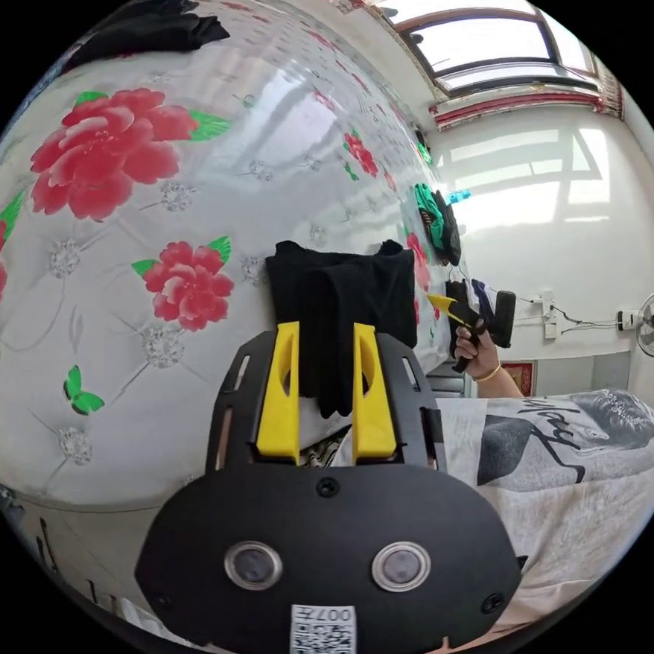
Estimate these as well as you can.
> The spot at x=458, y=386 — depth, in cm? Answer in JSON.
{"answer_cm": 134.4}
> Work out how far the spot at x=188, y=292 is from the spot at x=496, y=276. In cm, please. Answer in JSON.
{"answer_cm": 185.7}
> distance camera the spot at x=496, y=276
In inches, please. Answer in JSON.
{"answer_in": 50.3}
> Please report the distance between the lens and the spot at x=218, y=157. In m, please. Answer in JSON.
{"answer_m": 0.184}
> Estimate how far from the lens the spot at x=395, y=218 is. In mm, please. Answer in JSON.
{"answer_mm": 555}
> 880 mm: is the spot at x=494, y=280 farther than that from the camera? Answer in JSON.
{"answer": true}
